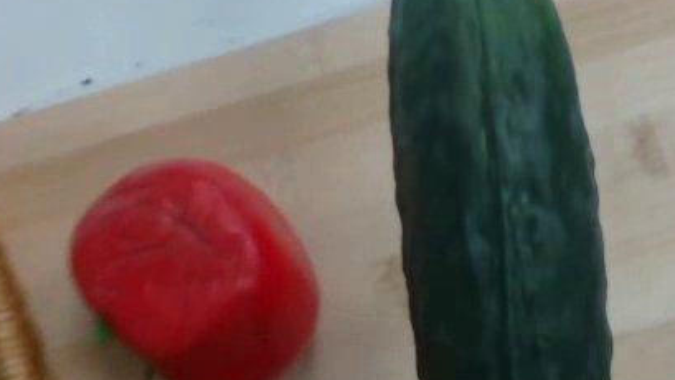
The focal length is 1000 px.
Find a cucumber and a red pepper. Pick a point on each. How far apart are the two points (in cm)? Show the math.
Cucumber: pixel (500, 251), depth ≈ 14.9 cm
Red pepper: pixel (198, 280), depth ≈ 30.2 cm
Gap across the image ≈ 6.9 cm
Depth gap = 30.2 − 14.9 = 15.3 cm
Straight-line distance = √(gap across the image² + depth gap²) = √(6.9² + 15.3²) = 16.8 cm
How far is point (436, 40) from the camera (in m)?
0.156
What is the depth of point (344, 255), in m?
0.360
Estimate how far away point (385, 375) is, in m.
0.352
